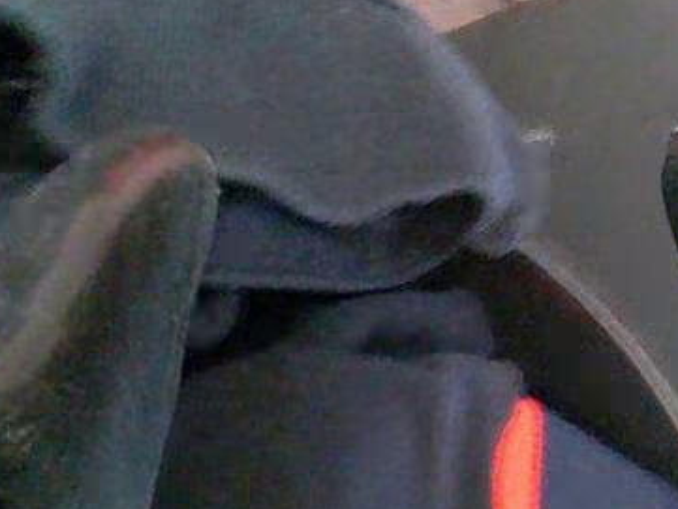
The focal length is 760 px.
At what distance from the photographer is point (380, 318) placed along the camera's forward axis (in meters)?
0.170

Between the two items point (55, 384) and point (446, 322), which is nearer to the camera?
point (55, 384)

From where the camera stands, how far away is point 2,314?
2.51 inches

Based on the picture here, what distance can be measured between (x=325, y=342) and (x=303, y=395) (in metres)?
0.014

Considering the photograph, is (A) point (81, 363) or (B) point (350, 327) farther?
(B) point (350, 327)

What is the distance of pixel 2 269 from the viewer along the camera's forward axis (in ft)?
0.222

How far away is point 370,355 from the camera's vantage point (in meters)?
0.164

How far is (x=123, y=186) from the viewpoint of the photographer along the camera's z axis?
79 mm

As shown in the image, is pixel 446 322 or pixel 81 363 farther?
pixel 446 322

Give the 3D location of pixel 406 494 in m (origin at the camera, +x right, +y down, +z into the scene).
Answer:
(0.013, 0.048, 0.148)

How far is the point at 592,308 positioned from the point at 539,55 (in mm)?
127

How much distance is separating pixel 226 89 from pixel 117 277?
8.7 cm

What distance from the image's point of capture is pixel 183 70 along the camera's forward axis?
5.95 inches

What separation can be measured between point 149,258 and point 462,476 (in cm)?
9.7

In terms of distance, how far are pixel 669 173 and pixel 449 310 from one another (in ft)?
0.290

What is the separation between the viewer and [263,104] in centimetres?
15.4

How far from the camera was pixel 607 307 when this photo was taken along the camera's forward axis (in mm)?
219

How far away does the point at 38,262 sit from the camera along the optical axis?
0.068m

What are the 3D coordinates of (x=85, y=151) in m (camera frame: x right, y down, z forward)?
(-0.027, -0.011, 0.085)

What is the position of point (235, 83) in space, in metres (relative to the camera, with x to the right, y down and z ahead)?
(-0.020, -0.033, 0.154)
